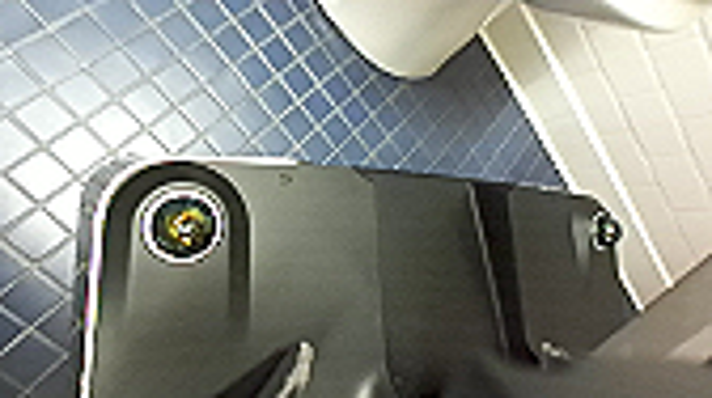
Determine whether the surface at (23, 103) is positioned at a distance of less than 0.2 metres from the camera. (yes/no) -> no
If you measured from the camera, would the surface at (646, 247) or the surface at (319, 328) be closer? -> surface at (319, 328)
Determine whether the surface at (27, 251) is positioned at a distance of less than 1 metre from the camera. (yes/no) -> yes
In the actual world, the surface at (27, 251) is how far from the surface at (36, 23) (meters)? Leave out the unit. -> 0.290
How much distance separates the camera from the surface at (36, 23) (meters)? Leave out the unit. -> 0.478
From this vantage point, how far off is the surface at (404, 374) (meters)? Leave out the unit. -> 0.377
